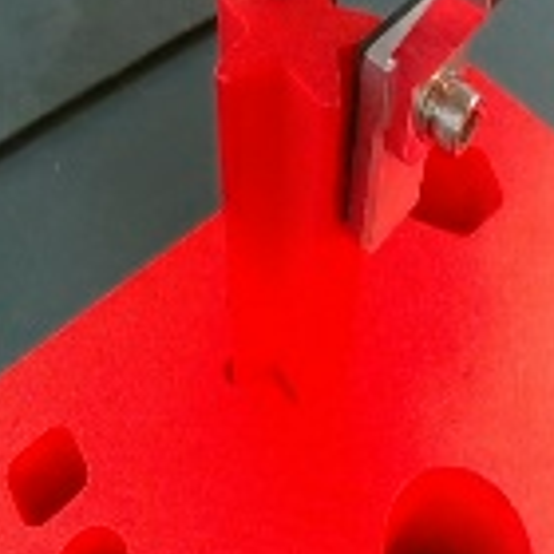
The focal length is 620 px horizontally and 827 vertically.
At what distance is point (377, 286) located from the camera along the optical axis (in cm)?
18.6

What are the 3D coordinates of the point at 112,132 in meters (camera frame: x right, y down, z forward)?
(-0.078, -0.051, 0.297)

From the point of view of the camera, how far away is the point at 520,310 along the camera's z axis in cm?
18.0

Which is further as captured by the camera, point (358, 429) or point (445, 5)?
point (358, 429)

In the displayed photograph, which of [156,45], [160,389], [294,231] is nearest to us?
[294,231]

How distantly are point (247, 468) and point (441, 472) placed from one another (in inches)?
1.97

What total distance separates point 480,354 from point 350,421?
0.134 ft

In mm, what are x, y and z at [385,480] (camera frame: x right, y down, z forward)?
(28, 39, 156)

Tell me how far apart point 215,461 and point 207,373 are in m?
0.020

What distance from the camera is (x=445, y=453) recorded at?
0.159 m

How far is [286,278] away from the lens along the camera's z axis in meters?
0.141

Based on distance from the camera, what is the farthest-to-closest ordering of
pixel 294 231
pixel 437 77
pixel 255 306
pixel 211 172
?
pixel 211 172 → pixel 255 306 → pixel 294 231 → pixel 437 77

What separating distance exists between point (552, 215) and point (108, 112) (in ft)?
0.676

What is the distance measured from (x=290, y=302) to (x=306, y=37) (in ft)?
0.153

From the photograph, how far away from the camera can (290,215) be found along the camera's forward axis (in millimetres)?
130

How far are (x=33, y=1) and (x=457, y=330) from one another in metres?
0.225

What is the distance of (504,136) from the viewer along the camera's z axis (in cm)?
21.5

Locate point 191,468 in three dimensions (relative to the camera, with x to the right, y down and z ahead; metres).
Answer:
(-0.022, 0.037, 0.160)

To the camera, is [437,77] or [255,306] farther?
[255,306]

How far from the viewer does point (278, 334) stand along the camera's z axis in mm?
154

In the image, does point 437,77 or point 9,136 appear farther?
point 9,136

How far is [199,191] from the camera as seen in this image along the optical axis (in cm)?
27.6

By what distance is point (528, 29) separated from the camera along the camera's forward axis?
1.074 feet
